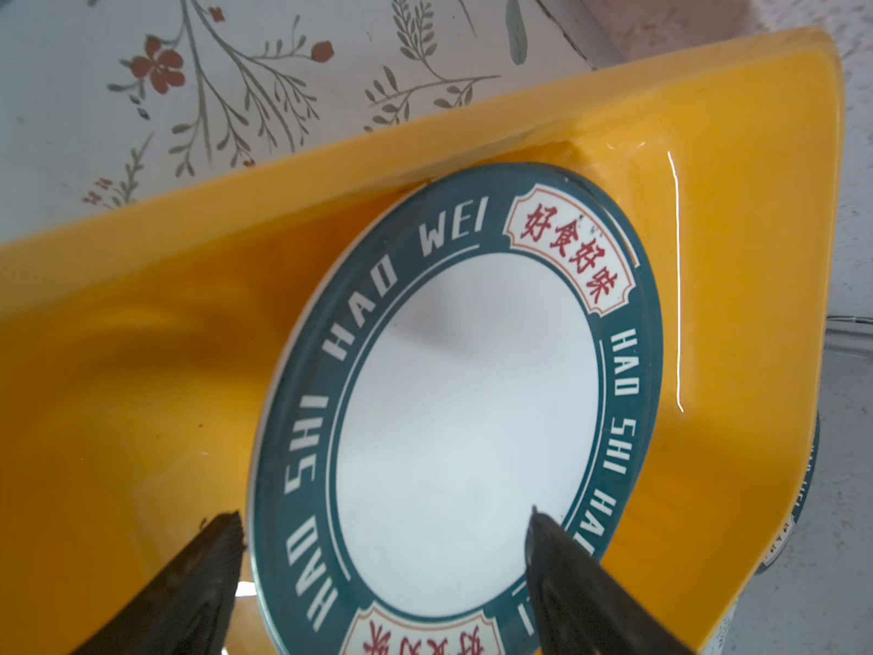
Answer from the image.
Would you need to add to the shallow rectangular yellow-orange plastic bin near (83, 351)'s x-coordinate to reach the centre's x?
yes
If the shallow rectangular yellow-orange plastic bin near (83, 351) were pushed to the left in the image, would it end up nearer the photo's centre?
no
